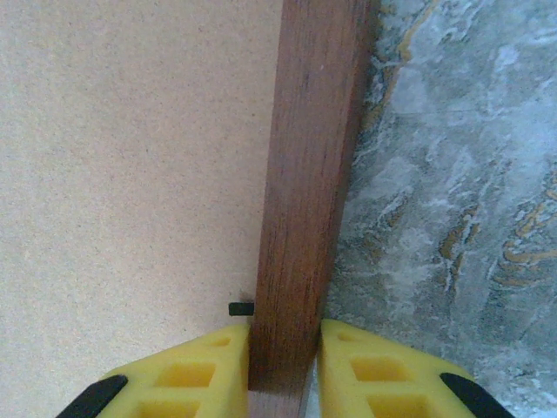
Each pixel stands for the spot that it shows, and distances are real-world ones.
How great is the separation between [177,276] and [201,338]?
3.0 cm

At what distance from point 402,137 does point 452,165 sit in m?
0.012

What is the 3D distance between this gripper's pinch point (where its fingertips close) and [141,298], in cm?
5.2

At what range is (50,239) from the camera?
4.73 inches

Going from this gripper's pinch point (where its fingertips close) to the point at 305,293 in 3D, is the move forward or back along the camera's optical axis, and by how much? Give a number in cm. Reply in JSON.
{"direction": "back", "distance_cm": 1.7}

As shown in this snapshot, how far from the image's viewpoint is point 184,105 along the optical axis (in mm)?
84

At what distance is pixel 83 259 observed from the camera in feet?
0.386

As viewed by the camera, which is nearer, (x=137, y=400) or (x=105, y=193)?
(x=137, y=400)

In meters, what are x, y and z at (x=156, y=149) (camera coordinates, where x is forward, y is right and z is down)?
(0.091, -0.033, -0.016)

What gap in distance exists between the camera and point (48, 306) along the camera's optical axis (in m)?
0.133

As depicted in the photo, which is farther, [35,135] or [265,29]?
[35,135]

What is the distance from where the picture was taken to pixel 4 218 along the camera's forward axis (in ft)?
0.409

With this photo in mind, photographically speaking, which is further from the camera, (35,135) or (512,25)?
(35,135)

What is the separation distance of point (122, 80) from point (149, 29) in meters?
0.016

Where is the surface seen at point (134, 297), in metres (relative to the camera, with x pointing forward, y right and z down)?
(0.114, -0.049, 0.030)

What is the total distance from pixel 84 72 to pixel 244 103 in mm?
50

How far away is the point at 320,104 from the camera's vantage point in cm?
6.5

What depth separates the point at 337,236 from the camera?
0.259 feet

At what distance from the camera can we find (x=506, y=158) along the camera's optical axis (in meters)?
0.068

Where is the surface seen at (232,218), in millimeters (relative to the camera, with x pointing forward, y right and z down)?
(92, -13, 2)

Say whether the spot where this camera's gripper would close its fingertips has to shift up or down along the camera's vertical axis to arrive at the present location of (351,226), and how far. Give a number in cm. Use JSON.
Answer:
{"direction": "up", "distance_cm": 3.1}

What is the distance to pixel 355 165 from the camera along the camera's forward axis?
78 millimetres

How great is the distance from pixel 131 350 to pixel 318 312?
8.3 centimetres

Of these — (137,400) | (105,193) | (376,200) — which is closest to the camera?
(137,400)

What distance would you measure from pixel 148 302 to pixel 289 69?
88 mm

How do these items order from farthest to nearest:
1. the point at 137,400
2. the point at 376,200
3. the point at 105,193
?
the point at 105,193
the point at 376,200
the point at 137,400

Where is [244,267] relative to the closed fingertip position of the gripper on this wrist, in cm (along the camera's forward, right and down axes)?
(0.3, -1.1, -1.9)
